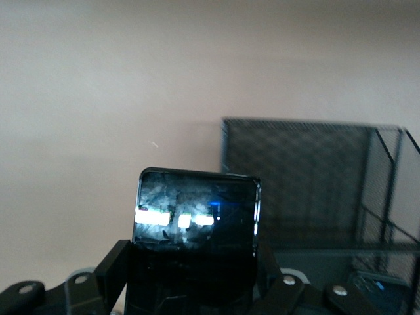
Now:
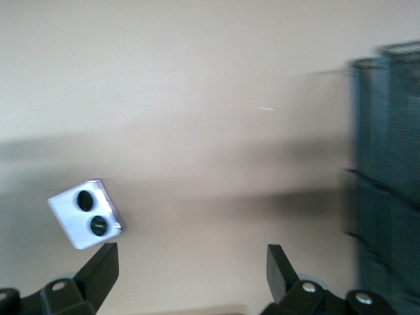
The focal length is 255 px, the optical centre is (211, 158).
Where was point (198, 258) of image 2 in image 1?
[85, 259]
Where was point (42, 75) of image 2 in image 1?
out of view
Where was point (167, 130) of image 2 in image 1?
[69, 147]
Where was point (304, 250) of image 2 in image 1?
hidden
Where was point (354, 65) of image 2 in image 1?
[226, 122]
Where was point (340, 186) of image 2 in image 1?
hidden
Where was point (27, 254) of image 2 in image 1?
out of view
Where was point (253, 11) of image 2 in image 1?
[153, 64]
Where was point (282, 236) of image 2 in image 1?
hidden
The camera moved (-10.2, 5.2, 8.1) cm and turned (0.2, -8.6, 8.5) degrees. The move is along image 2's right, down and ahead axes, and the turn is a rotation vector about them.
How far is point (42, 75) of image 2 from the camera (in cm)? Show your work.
Same point in image 1: out of view, so can't triangulate
Depth by eye ≈ 34.4 cm
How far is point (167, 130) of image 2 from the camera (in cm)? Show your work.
Same point in image 1: (69, 147)
Lens distortion: small
Corrected for the turn = (69, 147) rotated by (-0.2, 8.6, -8.5) degrees = (115, 166)
Shift in x = 115 - 167 = -52 px
Pixels from centre = 115 - 211 = -96 px
Depth = (focal length * move right - pixels from centre * move ahead) / shift = (255 * (-10.2) - (-96) * 8.1) / (-52) = (-2601 - (-777.6)) / (-52) = -1823.4 / (-52) = 35.1 cm
